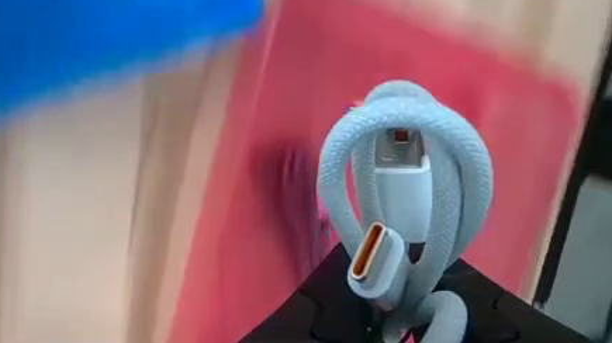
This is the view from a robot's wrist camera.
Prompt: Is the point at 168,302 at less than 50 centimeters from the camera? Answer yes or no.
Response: yes

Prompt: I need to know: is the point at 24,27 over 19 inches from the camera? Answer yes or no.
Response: no

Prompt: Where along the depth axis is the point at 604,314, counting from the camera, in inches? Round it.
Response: ~71 inches

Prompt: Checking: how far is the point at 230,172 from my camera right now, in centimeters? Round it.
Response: ~25 centimeters

